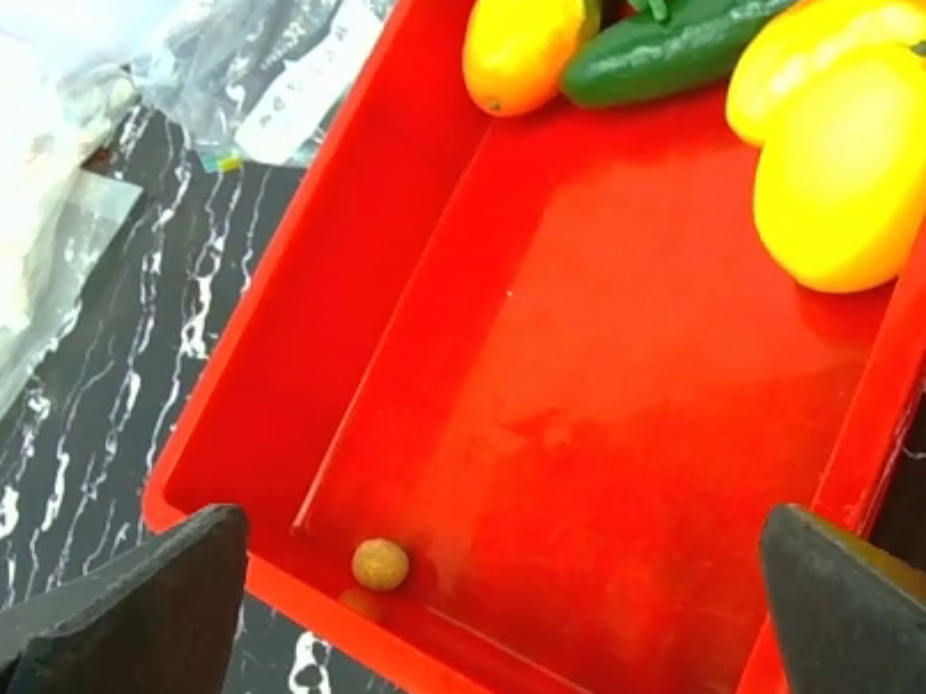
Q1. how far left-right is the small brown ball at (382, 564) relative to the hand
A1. 2.1 in to the left

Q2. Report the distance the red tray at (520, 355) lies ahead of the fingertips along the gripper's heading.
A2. 8.0 in

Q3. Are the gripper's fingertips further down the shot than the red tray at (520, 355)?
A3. yes

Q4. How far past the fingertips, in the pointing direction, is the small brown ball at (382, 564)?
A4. 4.5 in

